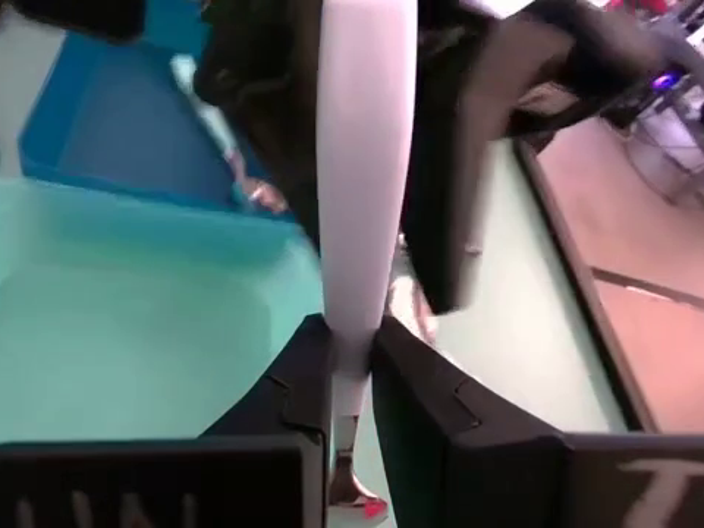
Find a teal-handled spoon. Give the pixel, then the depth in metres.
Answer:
[233,160], 0.379 metres

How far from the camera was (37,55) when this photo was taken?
14.20 inches

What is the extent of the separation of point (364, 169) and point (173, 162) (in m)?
0.327

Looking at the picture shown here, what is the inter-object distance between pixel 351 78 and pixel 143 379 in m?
0.248

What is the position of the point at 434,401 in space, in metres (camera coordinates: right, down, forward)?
(0.011, 0.019, 0.069)

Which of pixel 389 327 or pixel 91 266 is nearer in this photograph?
pixel 389 327

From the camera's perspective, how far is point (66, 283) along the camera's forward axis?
0.276 meters

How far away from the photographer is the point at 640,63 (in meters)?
0.151

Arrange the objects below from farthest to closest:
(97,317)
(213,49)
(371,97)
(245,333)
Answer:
(245,333) → (97,317) → (213,49) → (371,97)

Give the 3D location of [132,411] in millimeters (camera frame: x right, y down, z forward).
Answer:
(-121, 81, 256)

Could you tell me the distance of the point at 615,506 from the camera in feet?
0.128

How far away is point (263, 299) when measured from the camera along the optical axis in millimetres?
335

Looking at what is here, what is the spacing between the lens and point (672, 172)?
3113 mm

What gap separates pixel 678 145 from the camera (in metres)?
3.174

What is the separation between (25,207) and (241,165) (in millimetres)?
154

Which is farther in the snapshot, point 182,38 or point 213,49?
point 182,38

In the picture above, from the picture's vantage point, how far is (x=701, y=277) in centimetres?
257.8

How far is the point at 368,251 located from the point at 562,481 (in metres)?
0.055
